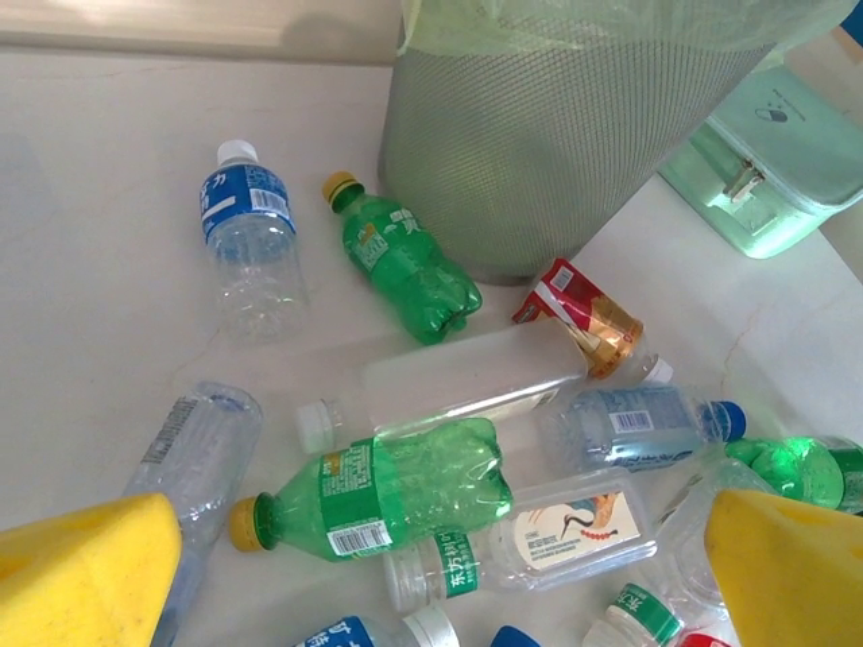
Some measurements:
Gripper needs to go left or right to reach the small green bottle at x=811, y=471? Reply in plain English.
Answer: Pretty sure it's right.
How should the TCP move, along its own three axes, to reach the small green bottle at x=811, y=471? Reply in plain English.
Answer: Go 0.276 m to the right, 0.194 m down and 0.235 m forward.
